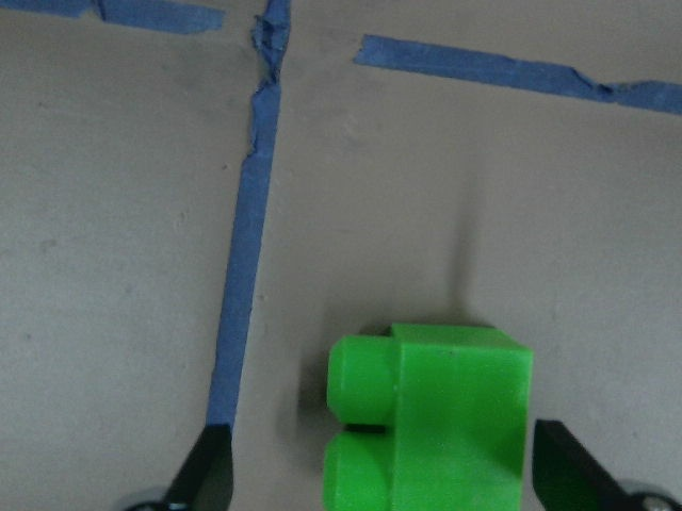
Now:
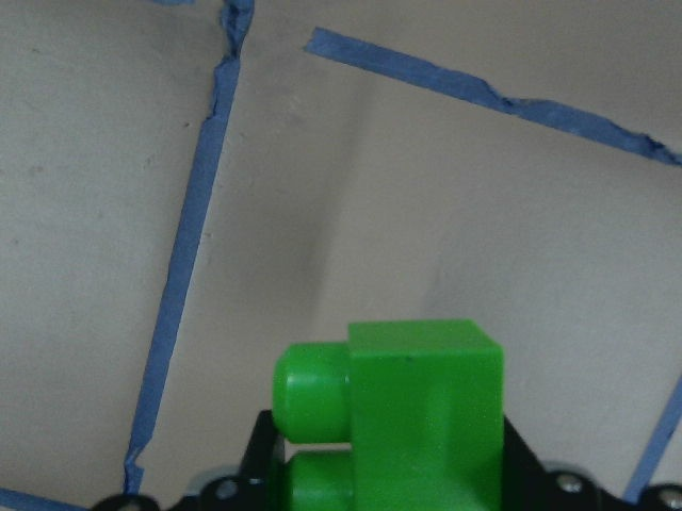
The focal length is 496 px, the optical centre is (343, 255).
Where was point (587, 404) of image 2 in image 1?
out of view
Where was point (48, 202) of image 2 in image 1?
[64, 282]
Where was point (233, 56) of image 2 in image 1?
[272, 81]
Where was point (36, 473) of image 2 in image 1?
out of view
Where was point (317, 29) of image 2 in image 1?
[366, 37]
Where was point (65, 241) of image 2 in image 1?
[87, 327]
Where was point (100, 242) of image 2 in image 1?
[130, 323]
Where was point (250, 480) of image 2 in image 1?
on the gripper
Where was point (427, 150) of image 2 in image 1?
[517, 159]
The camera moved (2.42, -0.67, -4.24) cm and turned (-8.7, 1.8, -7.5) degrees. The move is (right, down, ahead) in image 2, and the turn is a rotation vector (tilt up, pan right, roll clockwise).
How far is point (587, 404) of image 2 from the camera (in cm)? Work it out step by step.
Match in image 1: out of view, so can't triangulate
Depth by eye: about 23.5 cm
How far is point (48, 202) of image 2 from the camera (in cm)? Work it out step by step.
Match in image 1: (64, 282)
Lens distortion: small
With the camera's turn undone = (64, 282) rotated by (8.7, -1.8, 7.5) degrees = (44, 168)
Shift in y = 168 - 202 = -34 px
Pixels from centre = 168 - 255 = -87 px
Depth = (focal length * move down - pixels from centre * move ahead) / shift = (496 * (-0.67) - (-87) * (-4.24)) / (-34) = (-332.32 - 368.88) / (-34) = -701.2 / (-34) = 20.6 cm
